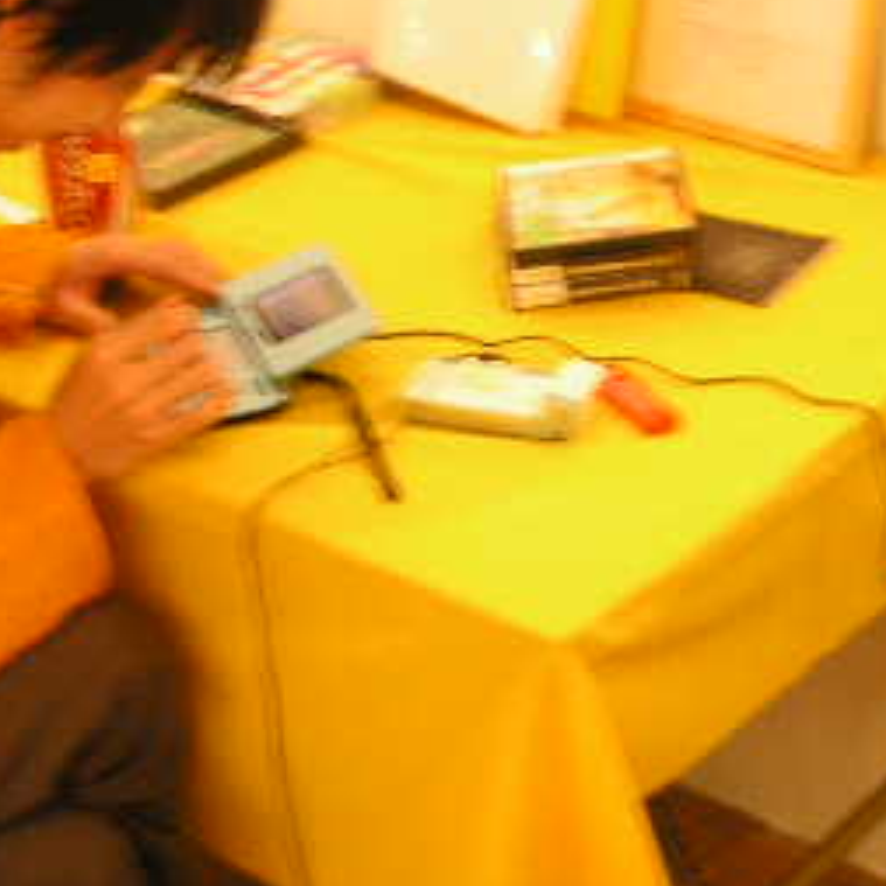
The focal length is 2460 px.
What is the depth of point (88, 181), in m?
1.76
